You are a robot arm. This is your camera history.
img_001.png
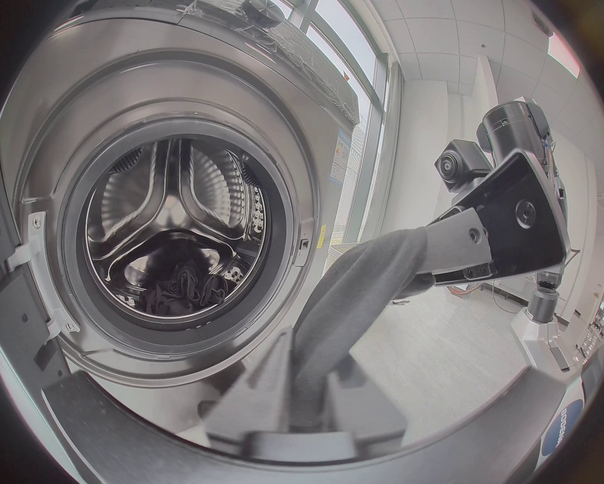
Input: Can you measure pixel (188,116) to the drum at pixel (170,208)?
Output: 12.3 inches
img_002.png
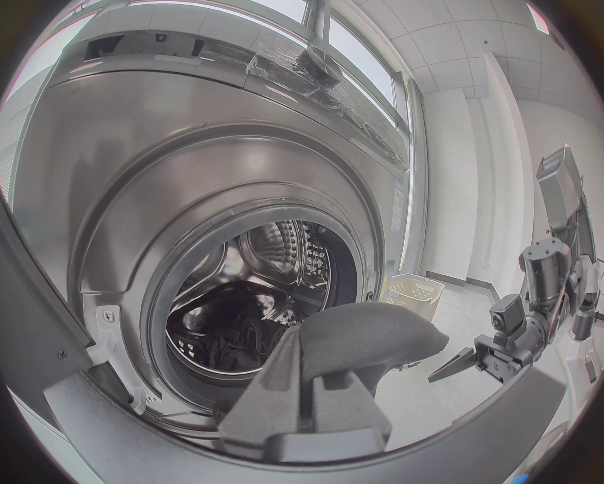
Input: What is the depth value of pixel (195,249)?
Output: 4.6 inches
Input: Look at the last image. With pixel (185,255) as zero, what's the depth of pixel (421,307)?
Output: 16.9 inches
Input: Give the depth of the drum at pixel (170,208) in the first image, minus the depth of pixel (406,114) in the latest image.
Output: -49.5 inches
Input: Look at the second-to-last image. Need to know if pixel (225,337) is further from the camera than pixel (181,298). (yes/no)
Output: no
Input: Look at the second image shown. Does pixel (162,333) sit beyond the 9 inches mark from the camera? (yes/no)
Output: no
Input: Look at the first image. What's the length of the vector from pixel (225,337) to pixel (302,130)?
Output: 14.2 inches
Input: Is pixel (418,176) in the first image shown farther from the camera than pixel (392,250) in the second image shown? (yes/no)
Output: yes
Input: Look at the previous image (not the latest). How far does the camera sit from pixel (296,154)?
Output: 9.4 inches
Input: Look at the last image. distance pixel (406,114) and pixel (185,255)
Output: 106.8 inches
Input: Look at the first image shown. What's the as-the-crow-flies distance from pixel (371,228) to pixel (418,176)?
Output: 39.0 inches
